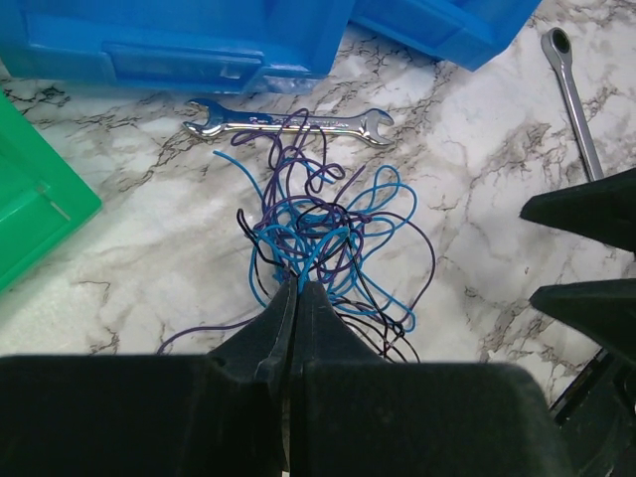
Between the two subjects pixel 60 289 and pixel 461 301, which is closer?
pixel 60 289

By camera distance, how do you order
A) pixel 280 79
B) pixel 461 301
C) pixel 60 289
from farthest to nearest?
pixel 461 301, pixel 280 79, pixel 60 289

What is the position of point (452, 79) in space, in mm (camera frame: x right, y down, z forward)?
(114, -142, 333)

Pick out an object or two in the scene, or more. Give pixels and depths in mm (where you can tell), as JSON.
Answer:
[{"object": "table", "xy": [497, 179], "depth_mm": 337}, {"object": "wrench", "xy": [291, 124], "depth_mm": 260}, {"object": "cables", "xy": [328, 229]}]

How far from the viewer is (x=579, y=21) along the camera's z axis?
43.2 cm

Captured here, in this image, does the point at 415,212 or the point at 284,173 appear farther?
the point at 415,212

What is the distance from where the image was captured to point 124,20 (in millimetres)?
219

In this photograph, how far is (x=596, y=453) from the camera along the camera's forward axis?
1.106ft

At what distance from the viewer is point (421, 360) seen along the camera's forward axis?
0.278 m

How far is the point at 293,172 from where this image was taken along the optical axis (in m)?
0.258

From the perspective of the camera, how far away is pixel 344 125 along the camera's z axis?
275 millimetres

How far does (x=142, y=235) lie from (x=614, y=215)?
0.894 feet

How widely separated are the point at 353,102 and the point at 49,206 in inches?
8.10

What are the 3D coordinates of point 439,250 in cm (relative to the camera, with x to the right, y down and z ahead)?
(9.1, 0.6, 29.9)

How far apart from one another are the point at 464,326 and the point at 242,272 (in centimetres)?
17.6

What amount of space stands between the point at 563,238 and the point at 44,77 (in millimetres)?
408

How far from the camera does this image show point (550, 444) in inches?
1.18

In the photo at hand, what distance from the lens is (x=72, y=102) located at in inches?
8.23
